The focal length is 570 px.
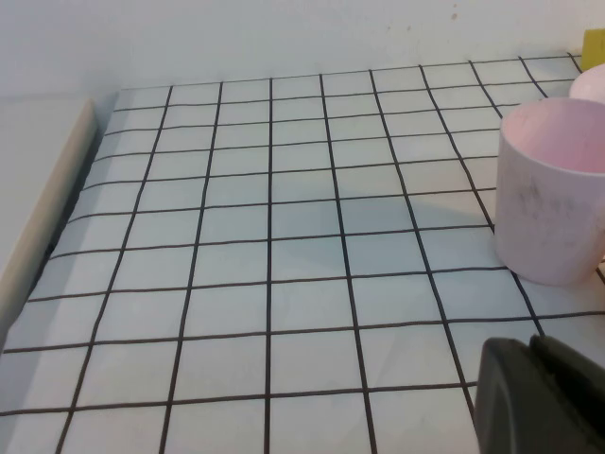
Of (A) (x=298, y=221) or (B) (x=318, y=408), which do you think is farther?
(A) (x=298, y=221)

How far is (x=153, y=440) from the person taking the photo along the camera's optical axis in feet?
0.955

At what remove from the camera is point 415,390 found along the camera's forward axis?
302mm

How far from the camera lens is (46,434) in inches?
11.71

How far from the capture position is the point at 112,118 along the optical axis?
55.2 cm

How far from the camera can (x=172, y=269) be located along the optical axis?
15.14 inches

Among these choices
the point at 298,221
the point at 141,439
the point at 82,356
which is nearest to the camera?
the point at 141,439

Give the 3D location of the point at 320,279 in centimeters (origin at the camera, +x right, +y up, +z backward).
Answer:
(1.0, -3.0, -36.7)

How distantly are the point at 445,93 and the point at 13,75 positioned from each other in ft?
1.392

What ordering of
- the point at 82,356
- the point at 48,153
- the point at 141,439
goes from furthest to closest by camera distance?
the point at 48,153 → the point at 82,356 → the point at 141,439

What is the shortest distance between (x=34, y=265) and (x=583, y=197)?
359 mm

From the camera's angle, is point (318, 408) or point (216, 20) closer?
point (318, 408)

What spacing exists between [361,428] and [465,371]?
0.065m

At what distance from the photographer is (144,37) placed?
558 mm

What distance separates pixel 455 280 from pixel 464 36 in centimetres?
32.2

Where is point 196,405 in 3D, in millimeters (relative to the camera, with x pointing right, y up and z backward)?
(-57, -91, -305)

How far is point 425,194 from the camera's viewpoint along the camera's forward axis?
42.7 cm

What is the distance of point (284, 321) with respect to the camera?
0.341 metres

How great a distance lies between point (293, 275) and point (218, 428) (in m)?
0.111

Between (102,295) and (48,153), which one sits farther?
(48,153)

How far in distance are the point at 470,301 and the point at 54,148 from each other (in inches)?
14.67

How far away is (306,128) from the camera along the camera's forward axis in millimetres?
515

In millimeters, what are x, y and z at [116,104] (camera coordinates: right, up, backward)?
(-186, 127, -573)
